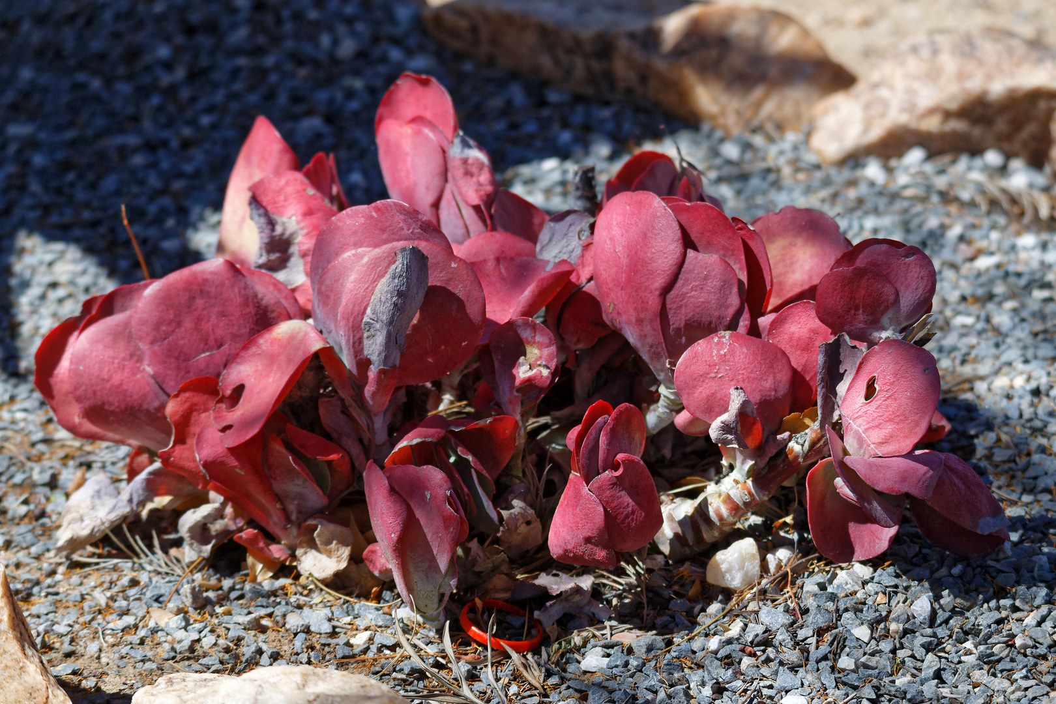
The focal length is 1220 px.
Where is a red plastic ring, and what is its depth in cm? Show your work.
Position in the image: (494, 640)
Edge pixels: (458, 616), (542, 639)
Span in the image = sqrt((542 - 458)**2 + (639 - 616)**2) = 87 px
True span ~ 4.1 cm
Distance from the camera = focal length * true span / span in the image = 1220 * 4.1 / 87 = 57.5 cm
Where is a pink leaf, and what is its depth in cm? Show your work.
Position in the image: (638, 271)
Edge pixels: (631, 193), (657, 377)
Span in the image = sqrt((657 - 631)**2 + (377 - 193)**2) = 186 px
True span ~ 8.8 cm
Distance from the camera = focal length * true span / span in the image = 1220 * 8.8 / 186 = 57.7 cm
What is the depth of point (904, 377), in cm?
53.9
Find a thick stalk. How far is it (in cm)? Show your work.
Position in the image: (734, 497)
Edge pixels: (660, 545), (825, 438)
Span in the image = sqrt((825 - 660)**2 + (545 - 438)**2) = 197 px
True span ~ 9.5 cm
Distance from the camera = focal length * true span / span in the image = 1220 * 9.5 / 197 = 58.8 cm
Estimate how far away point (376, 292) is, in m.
0.546
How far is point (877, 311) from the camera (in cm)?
57.1
